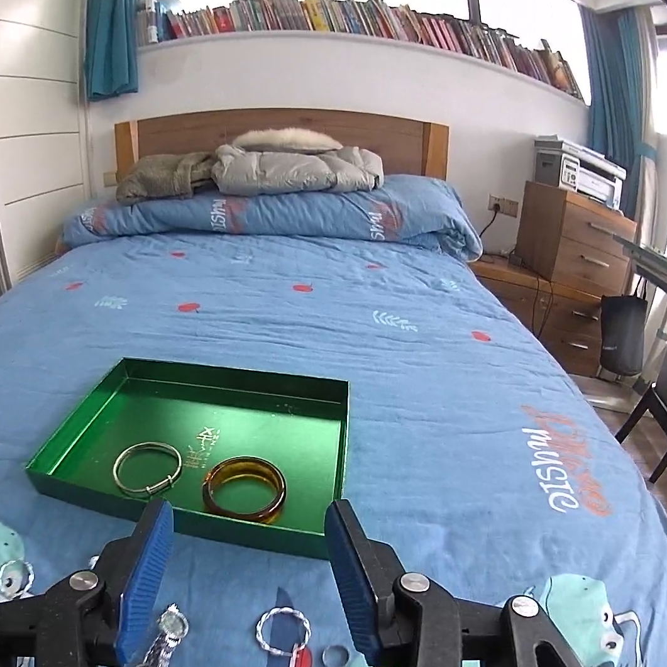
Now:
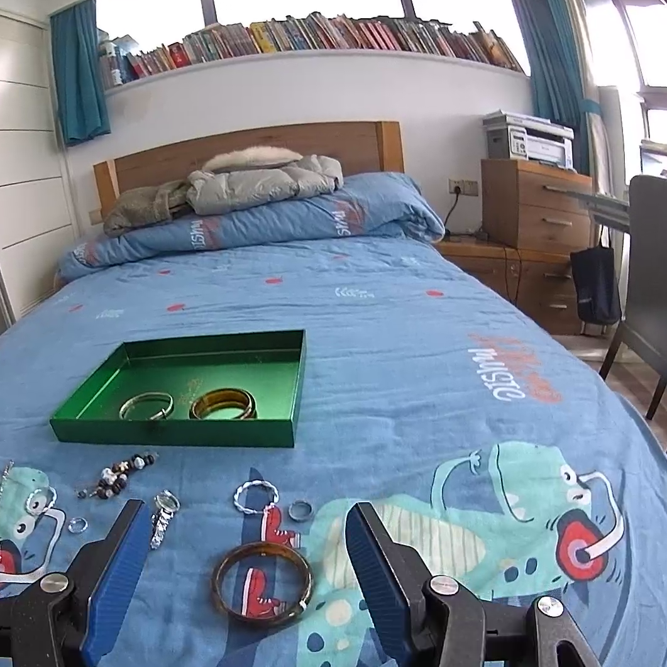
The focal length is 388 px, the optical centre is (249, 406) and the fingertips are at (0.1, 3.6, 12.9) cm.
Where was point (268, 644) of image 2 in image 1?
out of view
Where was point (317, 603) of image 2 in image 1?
out of view
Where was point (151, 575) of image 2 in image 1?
out of view
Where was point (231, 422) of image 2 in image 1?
[258, 525]
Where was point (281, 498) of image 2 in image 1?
[313, 636]
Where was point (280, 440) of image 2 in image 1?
[316, 550]
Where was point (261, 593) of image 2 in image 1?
out of view
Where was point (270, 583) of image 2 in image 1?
out of view
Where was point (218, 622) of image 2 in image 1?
out of view
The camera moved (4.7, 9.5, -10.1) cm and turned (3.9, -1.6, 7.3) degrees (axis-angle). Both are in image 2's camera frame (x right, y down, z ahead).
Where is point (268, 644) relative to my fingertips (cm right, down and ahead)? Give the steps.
Same point in image 1: out of view, so can't triangulate
Depth by eye ~ 21.8 cm
Right of the camera ~ 1.2 cm
Down from the camera ~ 15.5 cm
Offset = (right, down, depth) - fingertips = (1.2, 15.5, 21.8) - (0.1, 3.6, 12.9) = (1.1, 11.9, 8.9) cm
Between the fingers? no
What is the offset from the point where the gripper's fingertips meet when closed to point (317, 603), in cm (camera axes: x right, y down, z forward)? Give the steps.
Same point in image 1: out of view, so can't triangulate
Depth by eye ~ 24.5 cm
Right of the camera ~ 4.8 cm
Down from the camera ~ 13.9 cm
Offset = (right, down, depth) - fingertips = (4.8, 13.9, 24.5) - (0.1, 3.6, 12.9) = (4.7, 10.3, 11.6) cm
Between the fingers? no
